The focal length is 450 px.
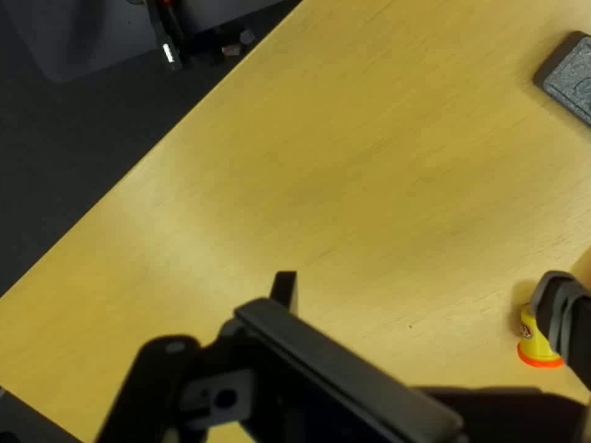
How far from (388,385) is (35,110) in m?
1.447

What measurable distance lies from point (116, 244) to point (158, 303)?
0.090 metres

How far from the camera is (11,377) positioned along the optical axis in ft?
2.290

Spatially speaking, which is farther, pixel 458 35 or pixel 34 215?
pixel 34 215

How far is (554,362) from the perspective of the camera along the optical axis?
44.2 cm

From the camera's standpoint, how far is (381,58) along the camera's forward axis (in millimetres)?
394

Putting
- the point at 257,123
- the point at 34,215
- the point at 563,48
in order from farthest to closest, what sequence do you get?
the point at 34,215
the point at 257,123
the point at 563,48

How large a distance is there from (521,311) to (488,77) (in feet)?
0.795

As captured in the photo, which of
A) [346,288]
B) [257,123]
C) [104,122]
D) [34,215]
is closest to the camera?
[257,123]

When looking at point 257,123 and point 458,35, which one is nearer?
point 458,35

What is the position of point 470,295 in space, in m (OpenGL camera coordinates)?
(0.195, -0.082, -0.488)

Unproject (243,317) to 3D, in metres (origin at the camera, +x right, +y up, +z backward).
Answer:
(-0.013, -0.024, -0.115)

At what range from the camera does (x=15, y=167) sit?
4.557ft

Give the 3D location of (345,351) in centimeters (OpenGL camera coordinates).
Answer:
(1.1, -2.8, -9.6)

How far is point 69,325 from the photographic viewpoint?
625mm

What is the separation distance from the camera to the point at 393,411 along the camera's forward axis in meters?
0.077

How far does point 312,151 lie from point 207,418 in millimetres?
357

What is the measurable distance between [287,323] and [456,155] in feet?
1.175

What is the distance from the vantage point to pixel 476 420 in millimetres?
81

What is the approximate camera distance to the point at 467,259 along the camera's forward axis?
46.8cm

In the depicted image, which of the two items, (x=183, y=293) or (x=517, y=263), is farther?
(x=183, y=293)

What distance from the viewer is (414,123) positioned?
41.3 cm

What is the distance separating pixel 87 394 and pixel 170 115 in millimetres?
761
